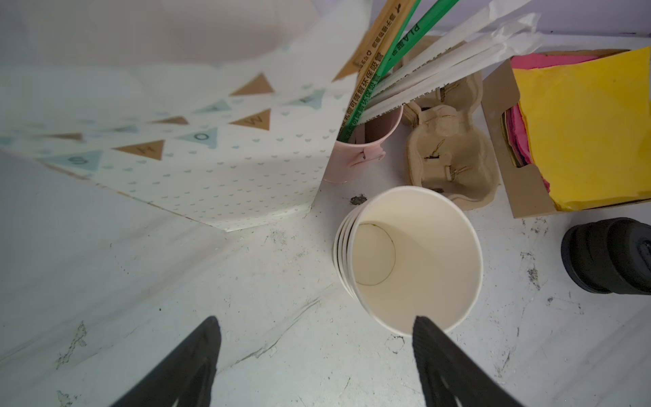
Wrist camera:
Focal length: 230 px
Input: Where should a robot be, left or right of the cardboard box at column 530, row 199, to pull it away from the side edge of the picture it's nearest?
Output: left
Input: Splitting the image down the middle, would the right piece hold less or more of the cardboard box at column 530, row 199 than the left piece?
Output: more
